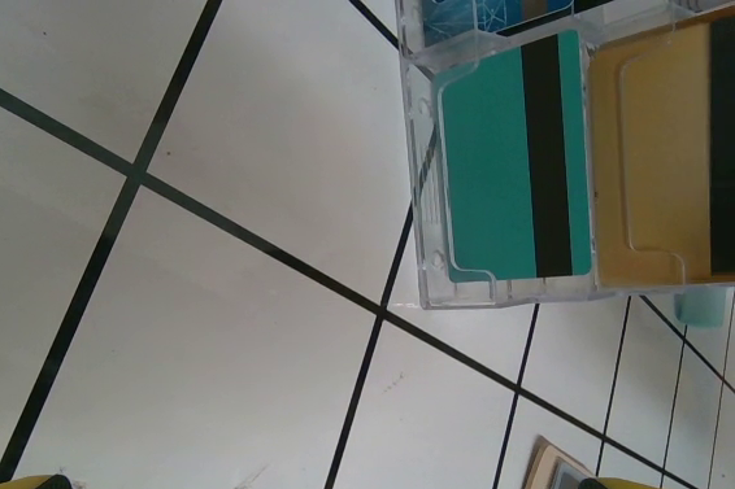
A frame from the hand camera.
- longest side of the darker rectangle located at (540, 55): 84 millimeters
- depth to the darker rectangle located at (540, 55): 181 millimeters
